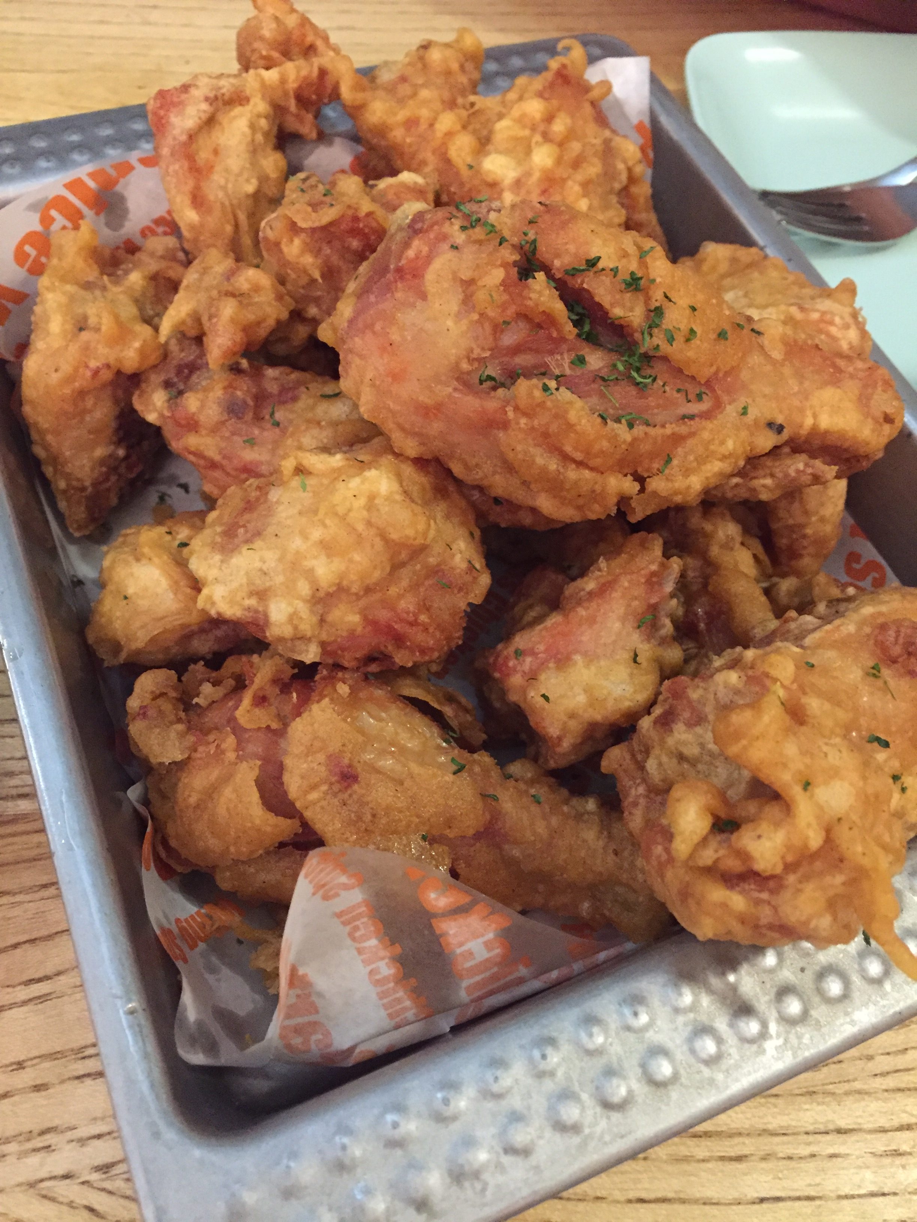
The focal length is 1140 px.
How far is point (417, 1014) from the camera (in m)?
0.24
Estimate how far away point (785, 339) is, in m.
0.27
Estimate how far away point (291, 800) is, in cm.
24.8
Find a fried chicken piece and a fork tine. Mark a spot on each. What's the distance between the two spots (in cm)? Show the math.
Fried chicken piece: pixel (608, 405), depth ~ 24.6 cm
Fork tine: pixel (819, 220), depth ~ 38.4 cm
Gap in the image plane ~ 12.4 cm
Depth gap = 38.4 - 24.6 = 13.8 cm
Distance = sqrt(gap in the image plane**2 + depth gap**2) = sqrt(12.4**2 + 13.8**2) = 18.6 cm
